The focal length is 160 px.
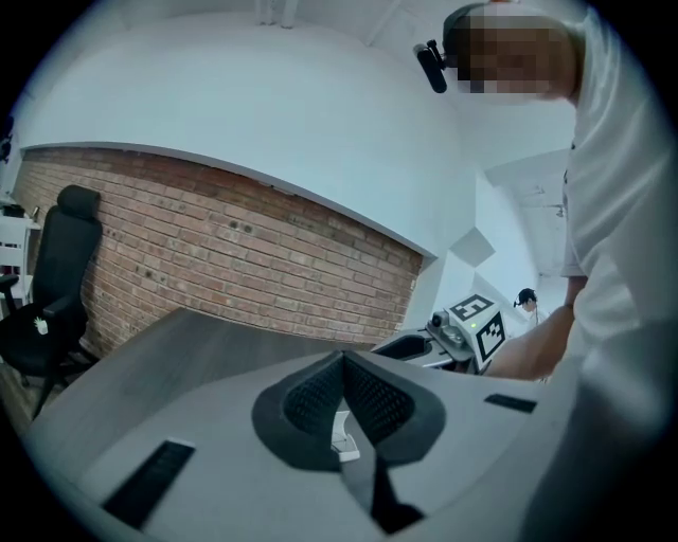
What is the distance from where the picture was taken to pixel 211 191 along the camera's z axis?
0.60m

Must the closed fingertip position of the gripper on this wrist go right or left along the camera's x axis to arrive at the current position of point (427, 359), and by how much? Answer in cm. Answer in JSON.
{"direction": "right", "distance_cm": 10.4}

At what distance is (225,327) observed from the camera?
59.7 centimetres

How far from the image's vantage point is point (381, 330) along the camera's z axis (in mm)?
993

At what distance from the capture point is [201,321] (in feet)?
1.83

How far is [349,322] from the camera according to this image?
0.90 metres

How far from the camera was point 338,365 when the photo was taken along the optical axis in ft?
0.33

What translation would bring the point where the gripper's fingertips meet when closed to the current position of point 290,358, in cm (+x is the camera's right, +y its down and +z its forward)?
(-19.6, 28.8, 45.9)

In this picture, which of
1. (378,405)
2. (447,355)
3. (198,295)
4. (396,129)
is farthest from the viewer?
(396,129)

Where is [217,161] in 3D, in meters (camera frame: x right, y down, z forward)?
(-0.514, -0.469, 0.502)

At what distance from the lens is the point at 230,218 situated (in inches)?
25.47

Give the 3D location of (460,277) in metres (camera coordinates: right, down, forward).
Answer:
(0.835, 0.044, 0.948)

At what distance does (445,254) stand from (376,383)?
1060 mm

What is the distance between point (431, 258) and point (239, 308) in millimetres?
1168

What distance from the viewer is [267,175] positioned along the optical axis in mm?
570

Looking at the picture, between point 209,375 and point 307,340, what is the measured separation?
19.54 inches

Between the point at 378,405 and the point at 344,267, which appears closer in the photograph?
the point at 378,405

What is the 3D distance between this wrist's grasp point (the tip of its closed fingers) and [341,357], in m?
0.01

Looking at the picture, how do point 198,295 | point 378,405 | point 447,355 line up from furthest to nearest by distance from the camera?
1. point 198,295
2. point 447,355
3. point 378,405

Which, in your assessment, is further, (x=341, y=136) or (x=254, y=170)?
(x=341, y=136)

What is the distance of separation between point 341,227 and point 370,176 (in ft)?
0.98

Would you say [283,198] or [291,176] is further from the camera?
[283,198]

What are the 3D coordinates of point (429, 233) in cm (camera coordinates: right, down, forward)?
(55.6, -23.5, 89.1)

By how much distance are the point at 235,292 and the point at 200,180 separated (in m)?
0.58

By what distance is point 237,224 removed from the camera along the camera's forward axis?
26.08 inches

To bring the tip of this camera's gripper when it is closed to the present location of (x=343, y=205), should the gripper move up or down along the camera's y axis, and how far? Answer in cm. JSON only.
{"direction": "up", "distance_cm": 35.0}

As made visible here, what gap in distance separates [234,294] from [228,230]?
1.007 feet
